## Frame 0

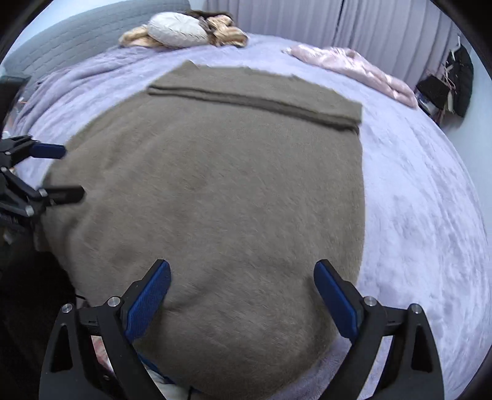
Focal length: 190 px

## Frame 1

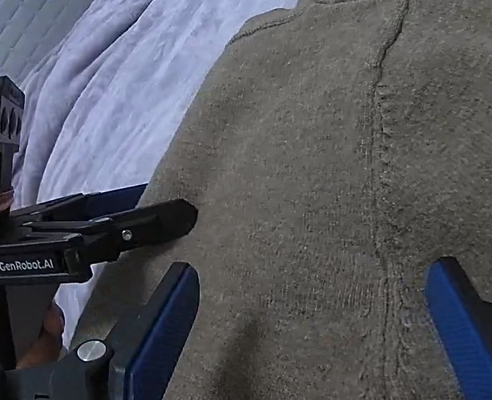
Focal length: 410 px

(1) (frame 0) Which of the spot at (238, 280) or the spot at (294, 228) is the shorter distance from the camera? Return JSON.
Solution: {"value": "spot at (238, 280)"}
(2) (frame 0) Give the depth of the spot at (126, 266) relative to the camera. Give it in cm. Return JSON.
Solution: {"value_cm": 11.5}
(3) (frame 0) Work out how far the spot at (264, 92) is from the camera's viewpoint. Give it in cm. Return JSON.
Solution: {"value_cm": 28.6}
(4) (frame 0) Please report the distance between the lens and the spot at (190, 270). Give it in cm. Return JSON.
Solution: {"value_cm": 11.8}
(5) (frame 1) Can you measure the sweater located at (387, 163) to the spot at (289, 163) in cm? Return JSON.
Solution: {"value_cm": 4.4}
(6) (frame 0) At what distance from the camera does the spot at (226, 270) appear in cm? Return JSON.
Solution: {"value_cm": 12.1}
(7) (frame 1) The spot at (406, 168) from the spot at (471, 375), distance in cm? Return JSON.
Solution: {"value_cm": 6.9}
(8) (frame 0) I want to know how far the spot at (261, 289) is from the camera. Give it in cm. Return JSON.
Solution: {"value_cm": 11.6}
